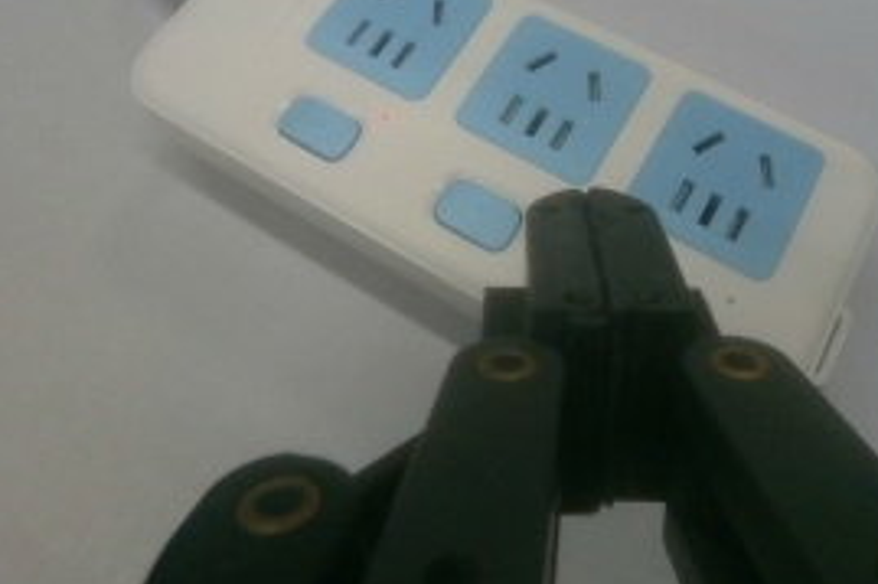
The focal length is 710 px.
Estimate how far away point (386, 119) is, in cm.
15.8
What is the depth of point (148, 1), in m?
0.21
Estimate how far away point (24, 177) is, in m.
0.19
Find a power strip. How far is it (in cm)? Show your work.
Location: (390, 89)
Edges: (185, 7), (844, 315)
Size in the image = sqrt((844 - 185)^2 + (315 - 7)^2) = 727 px
True size: about 16.4 cm
Depth = focal length * true size / size in the image = 710 * 16.4 / 727 = 16.0 cm
